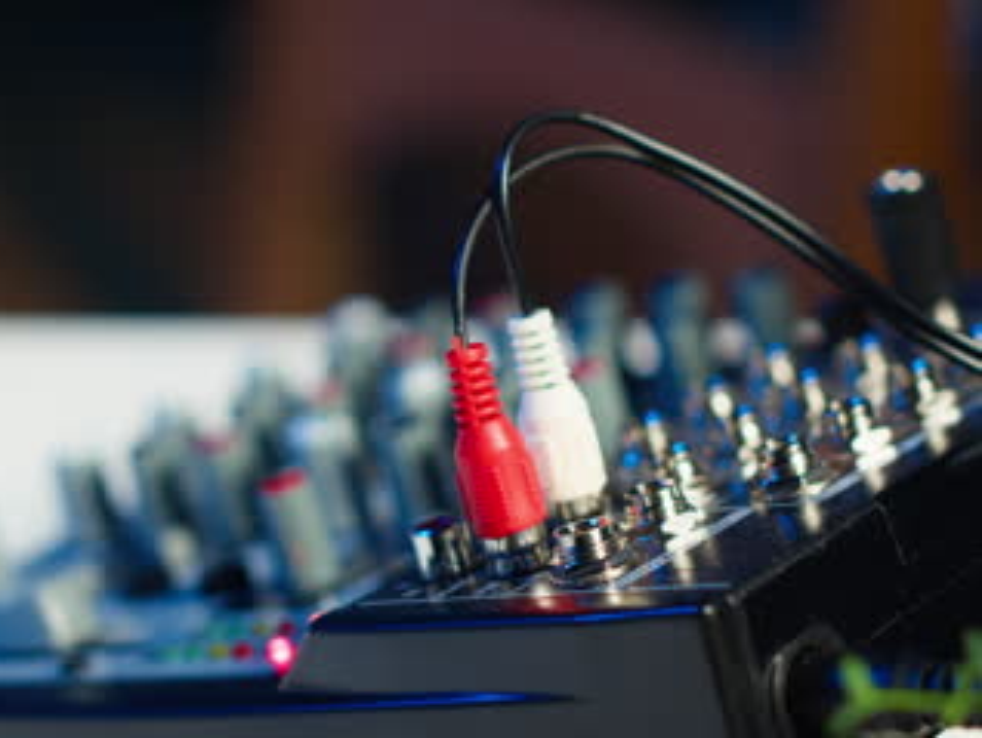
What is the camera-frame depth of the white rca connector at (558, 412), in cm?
65.4
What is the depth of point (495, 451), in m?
0.65
